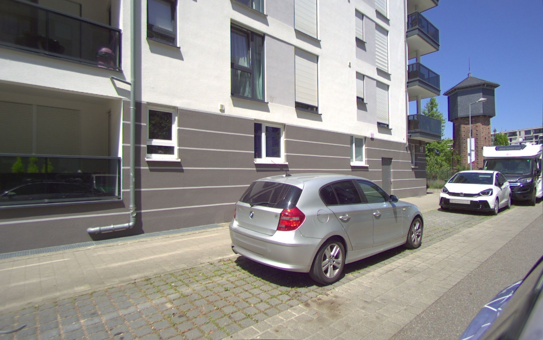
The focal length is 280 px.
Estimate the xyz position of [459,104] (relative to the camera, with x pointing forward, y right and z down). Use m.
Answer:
(50.24, 34.36, -10.62)

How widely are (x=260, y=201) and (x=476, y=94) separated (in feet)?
192

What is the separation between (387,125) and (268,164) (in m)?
8.76

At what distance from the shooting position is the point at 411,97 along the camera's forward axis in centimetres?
1868

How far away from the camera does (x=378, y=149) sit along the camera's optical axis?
45.4 feet

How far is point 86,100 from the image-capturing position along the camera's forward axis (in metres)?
7.39

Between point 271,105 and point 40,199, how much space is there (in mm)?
6496

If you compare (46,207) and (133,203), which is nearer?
(46,207)

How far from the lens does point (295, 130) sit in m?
10.0

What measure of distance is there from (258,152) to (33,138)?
19.6 feet

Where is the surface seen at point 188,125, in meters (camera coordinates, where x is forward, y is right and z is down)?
(7.42, -2.11, -1.03)

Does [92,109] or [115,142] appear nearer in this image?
[115,142]

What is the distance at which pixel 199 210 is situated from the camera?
756cm

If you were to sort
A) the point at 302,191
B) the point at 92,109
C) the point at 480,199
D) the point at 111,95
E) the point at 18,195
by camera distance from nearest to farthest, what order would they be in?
the point at 302,191 → the point at 18,195 → the point at 111,95 → the point at 92,109 → the point at 480,199

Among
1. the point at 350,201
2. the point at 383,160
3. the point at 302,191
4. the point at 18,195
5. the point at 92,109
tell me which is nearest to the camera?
the point at 302,191

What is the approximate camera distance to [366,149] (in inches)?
525

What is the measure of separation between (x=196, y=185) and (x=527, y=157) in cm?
1503

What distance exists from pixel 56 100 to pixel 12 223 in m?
3.47

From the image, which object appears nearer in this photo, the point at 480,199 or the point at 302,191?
the point at 302,191

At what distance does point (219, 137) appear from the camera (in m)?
8.02

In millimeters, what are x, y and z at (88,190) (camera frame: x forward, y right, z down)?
(5971, -3825, 493)

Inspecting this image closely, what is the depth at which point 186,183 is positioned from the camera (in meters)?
7.33

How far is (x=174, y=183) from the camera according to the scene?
280 inches
